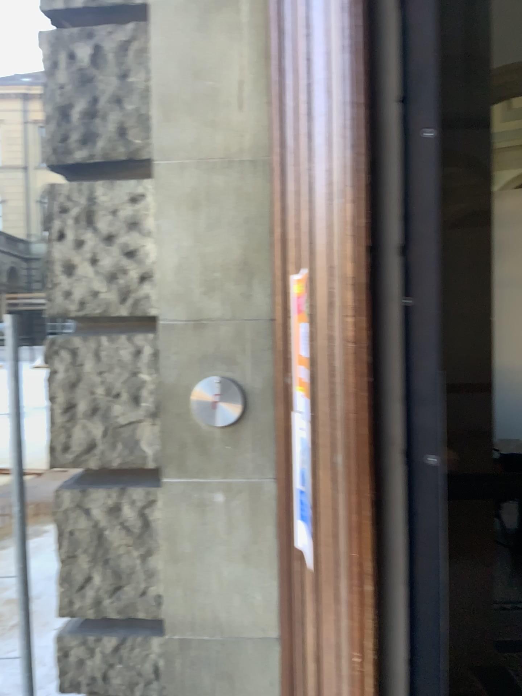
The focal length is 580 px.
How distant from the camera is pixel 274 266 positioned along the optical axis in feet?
3.13

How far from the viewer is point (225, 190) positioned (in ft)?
6.04

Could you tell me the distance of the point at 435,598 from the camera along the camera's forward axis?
21.1 inches

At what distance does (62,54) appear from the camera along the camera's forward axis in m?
1.96

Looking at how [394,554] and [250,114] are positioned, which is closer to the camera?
[394,554]

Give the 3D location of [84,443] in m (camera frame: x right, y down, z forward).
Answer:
(-0.59, 0.35, 1.96)

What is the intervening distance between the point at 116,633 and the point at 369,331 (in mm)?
1850

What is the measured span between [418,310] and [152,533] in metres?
1.65

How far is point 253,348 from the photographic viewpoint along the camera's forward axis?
1848 mm

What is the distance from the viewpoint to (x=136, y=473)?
6.37 feet

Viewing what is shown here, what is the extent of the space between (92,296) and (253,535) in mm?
943

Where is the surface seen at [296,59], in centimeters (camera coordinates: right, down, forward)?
(7, -54, 112)

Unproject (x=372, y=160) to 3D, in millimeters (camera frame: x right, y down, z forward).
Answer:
(101, -161, 522)

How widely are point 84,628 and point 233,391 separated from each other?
38.1 inches

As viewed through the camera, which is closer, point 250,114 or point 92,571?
point 250,114

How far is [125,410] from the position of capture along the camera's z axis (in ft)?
6.37

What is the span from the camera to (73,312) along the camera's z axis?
197cm

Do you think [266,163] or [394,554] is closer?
[394,554]

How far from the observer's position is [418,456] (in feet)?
1.72

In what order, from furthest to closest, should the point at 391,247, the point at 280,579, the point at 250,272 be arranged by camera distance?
the point at 250,272, the point at 280,579, the point at 391,247

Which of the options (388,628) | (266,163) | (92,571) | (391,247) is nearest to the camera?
(391,247)

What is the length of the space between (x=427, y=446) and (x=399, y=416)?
38 mm

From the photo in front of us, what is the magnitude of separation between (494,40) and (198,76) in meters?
1.36
